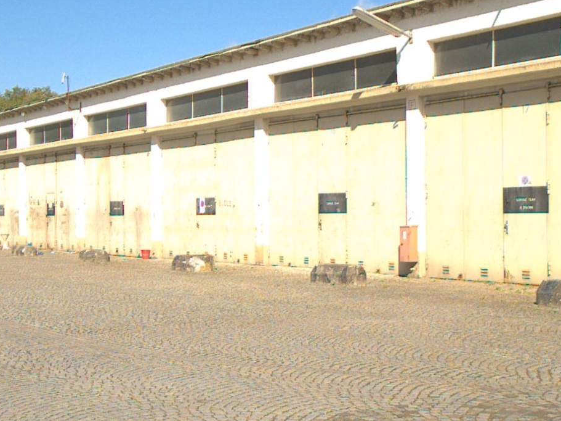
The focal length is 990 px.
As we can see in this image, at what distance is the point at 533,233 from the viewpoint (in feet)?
62.5

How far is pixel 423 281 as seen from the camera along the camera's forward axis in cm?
2045

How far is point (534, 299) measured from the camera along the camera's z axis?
652 inches

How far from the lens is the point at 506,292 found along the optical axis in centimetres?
1762

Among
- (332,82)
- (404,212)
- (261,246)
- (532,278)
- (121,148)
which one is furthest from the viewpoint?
(121,148)

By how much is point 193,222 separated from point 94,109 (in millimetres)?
7773

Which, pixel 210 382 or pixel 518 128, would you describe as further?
pixel 518 128

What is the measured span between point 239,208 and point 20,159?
16989 millimetres

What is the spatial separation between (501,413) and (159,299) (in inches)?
421

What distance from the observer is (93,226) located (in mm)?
35727

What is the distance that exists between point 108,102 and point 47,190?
662cm

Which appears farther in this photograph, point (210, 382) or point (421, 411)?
point (210, 382)

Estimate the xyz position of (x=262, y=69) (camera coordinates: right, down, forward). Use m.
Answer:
(-0.48, -3.53, 26.23)

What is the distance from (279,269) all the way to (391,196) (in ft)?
13.3

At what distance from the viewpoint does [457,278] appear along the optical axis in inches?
815

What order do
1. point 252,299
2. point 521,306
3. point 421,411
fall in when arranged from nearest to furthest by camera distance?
point 421,411, point 521,306, point 252,299

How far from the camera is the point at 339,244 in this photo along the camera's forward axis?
23938mm

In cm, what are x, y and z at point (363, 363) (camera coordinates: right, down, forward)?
(86, 153, 1046)

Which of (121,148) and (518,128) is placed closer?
(518,128)

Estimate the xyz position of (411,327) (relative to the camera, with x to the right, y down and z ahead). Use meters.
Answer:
(1.76, 1.51, 13.55)

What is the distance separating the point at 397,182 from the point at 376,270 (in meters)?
2.02

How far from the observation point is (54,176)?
38.7 m

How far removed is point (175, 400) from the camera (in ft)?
27.3
